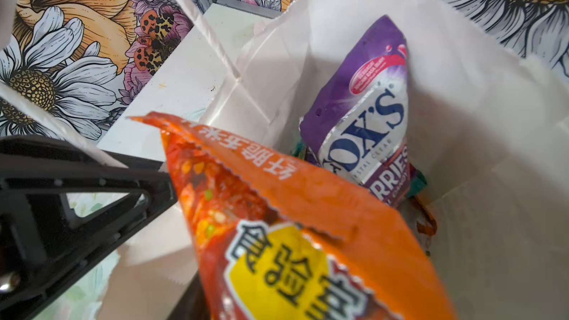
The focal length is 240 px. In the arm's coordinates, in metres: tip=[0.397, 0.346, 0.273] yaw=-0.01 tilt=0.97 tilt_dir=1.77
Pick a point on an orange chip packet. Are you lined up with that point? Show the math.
Orange chip packet: pixel (317, 268)
Going straight down, the gripper lands at: (257, 278)
Offset right in the picture ~ 0.026 m
Offset up in the picture ~ 0.002 m
Picture right, in the arm's axes = (cos(yaw), sin(yaw)) = (cos(-0.01), sin(-0.01)) = (1.000, -0.010)
Picture up, in the arm's axes = (-sin(yaw), cos(yaw)) = (0.010, 1.000)
Move = offset right * picture right + offset up * picture up = 0.026 * (1.000, -0.010) + 0.002 * (0.010, 1.000) = (0.026, 0.002) m
Goal = tip + move = (0.397, 0.346) + (0.026, 0.002) = (0.423, 0.348) m
Length of the move = sqrt(0.026**2 + 0.002**2) = 0.026 m
Lined up (within 0.02 m)? 0.026 >= 0.02, so no
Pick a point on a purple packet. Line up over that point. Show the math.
Purple packet: pixel (353, 125)
Going straight down, the gripper lands at: (257, 278)
Offset right in the picture ~ 0.051 m
Offset up in the picture ~ 0.077 m
Picture right, in the arm's axes = (cos(yaw), sin(yaw)) = (cos(-0.01), sin(-0.01)) = (1.000, -0.010)
Picture up, in the arm's axes = (-sin(yaw), cos(yaw)) = (0.010, 1.000)
Move = offset right * picture right + offset up * picture up = 0.051 * (1.000, -0.010) + 0.077 * (0.010, 1.000) = (0.052, 0.076) m
Goal = tip + move = (0.397, 0.346) + (0.052, 0.076) = (0.449, 0.422) m
Length of the move = sqrt(0.052**2 + 0.076**2) = 0.092 m
Lined up to begin with (within 0.02 m)? 0.092 >= 0.02, so no
